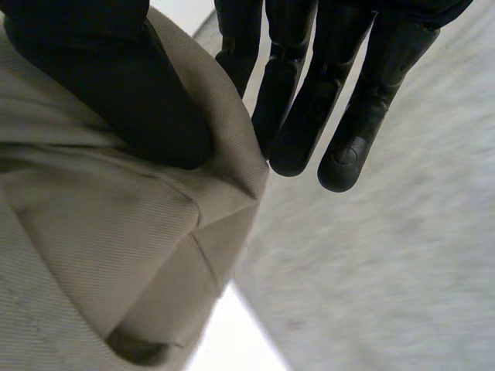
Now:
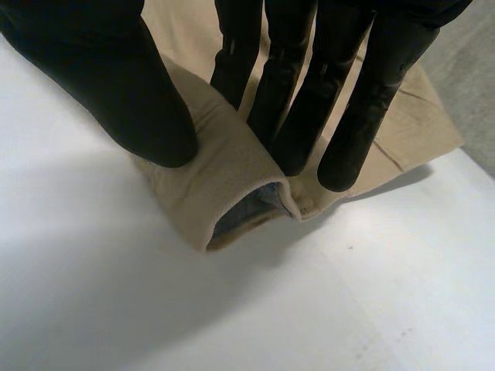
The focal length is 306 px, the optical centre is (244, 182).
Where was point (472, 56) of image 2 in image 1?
[261, 245]
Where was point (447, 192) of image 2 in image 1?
out of view
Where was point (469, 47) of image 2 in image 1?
[259, 238]
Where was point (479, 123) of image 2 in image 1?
[265, 298]
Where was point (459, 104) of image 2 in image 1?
[254, 280]
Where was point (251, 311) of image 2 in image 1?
out of view
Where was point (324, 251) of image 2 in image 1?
out of view
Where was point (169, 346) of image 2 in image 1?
out of view
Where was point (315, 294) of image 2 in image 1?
out of view
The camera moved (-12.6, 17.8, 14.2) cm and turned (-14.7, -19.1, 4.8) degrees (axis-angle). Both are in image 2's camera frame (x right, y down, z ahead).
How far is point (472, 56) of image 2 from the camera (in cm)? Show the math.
In image 1: (261, 245)
Lens distortion: small
Corrected for the turn = (261, 245) rotated by (14.7, 19.1, -4.8) degrees = (371, 161)
Disparity in y = 161 - 56 = 105 px
Pixels from centre = 161 - 182 = -21 px
Depth = (focal length · move down - pixels from centre · move ahead) / disparity = (306 · 17.8 - (-21) · 14.2) / 105 = (5446.8 - (-298.2)) / 105 = 5745 / 105 = 54.7 cm
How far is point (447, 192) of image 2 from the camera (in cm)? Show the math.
In image 1: out of view, so can't triangulate
Depth by eye ≈ 33.7 cm
